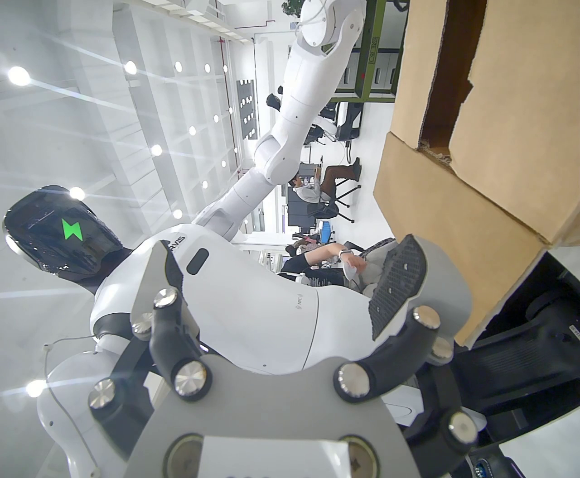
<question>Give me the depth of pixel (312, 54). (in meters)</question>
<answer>About 0.385 meters.</answer>
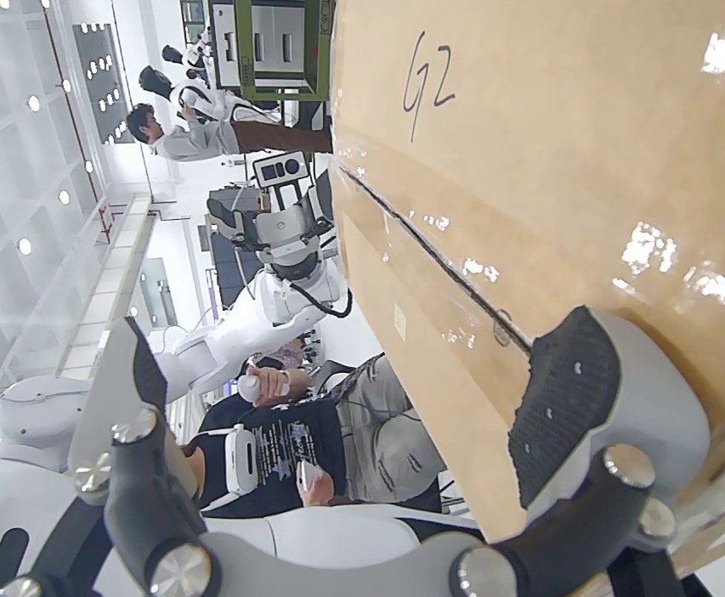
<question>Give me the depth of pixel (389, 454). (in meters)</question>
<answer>About 1.025 meters.</answer>
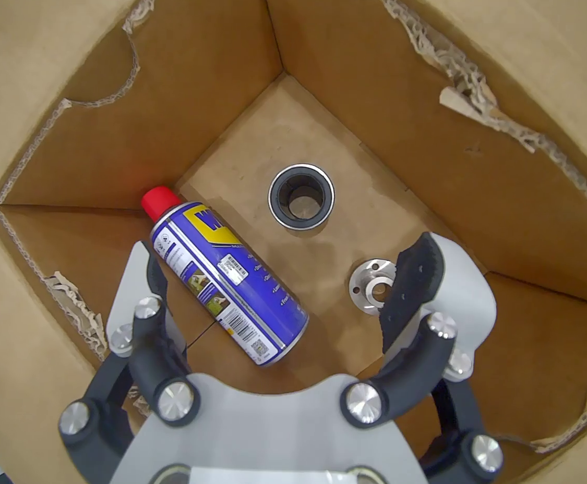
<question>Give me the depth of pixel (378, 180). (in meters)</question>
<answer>About 0.248 meters.</answer>
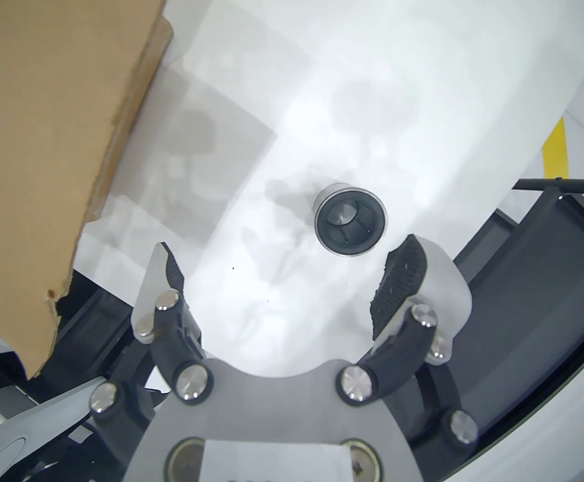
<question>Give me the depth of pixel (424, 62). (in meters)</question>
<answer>About 0.175 meters.</answer>
